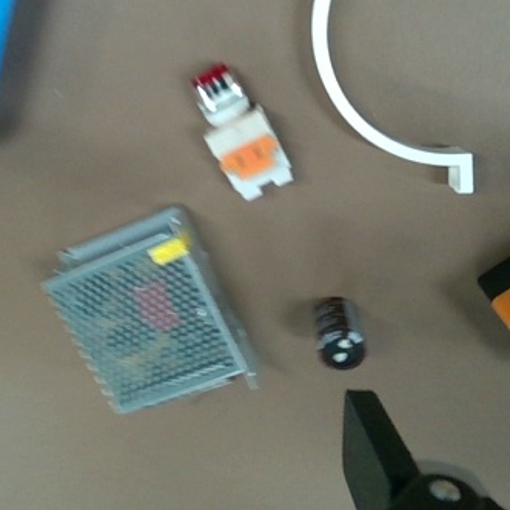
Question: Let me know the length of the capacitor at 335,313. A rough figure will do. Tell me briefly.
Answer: Lengthwise, the capacitor at 335,313 comes in at around 48 mm.

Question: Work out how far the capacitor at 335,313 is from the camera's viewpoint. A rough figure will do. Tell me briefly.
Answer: Measured from the camera, the capacitor at 335,313 is 392 mm away.

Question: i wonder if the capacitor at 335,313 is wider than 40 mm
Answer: no

